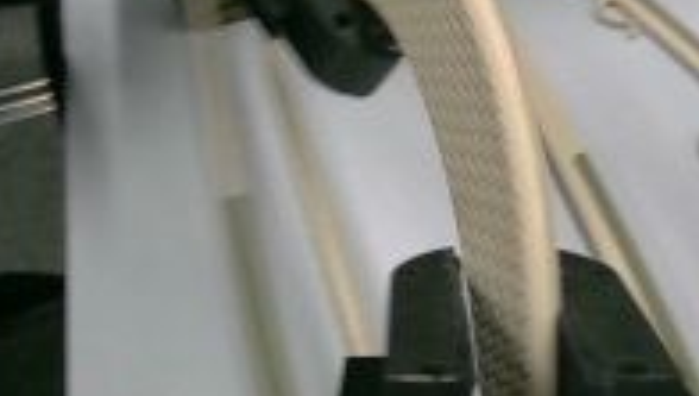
1. Estimate the distance that separates the spot at pixel <312, 244> and the spot at pixel <126, 308>. Report lengths in centimetres. Digits only.
6.7
2. The spot at pixel <233, 265> is how far from the camera in centimetres? Digits only.
27.9
3. I'd like the distance from the camera to the spot at pixel <55, 194>. Report lengths in centimetres. Digits only.
125.3
4. Compare the depth of the spot at pixel <140, 112> and the spot at pixel <126, 308>; which is closer to the camera?
spot at pixel <126, 308>
